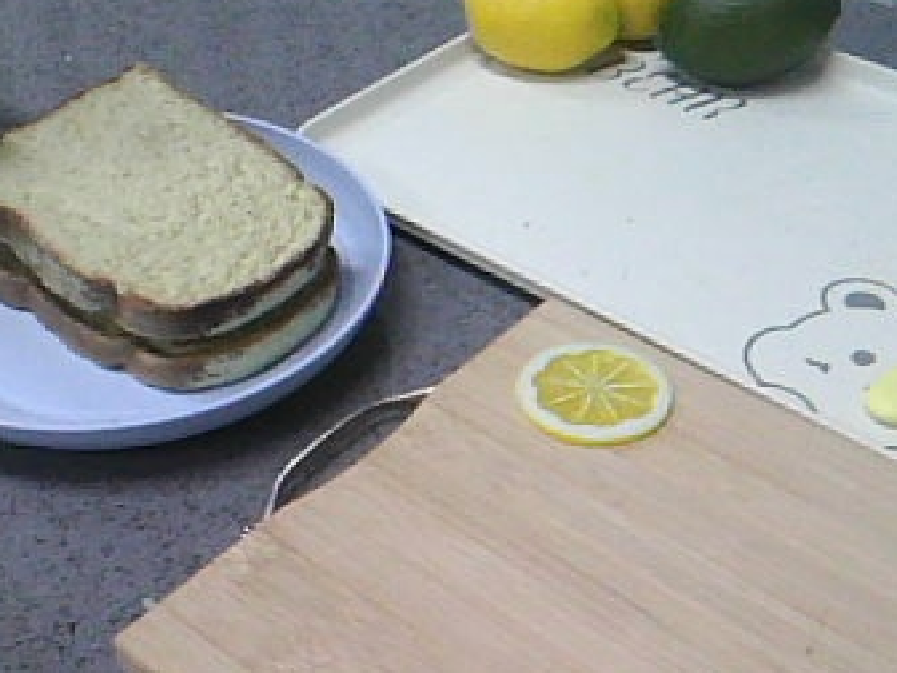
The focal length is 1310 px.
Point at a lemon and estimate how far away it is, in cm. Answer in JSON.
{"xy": [540, 9], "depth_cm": 66.7}
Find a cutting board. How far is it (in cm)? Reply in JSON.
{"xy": [457, 650], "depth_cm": 41.4}
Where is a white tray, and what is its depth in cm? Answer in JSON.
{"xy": [788, 233], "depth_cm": 59.7}
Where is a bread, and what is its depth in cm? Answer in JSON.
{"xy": [166, 222], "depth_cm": 51.7}
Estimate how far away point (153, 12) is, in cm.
76.7
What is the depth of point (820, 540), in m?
0.445
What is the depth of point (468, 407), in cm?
49.5
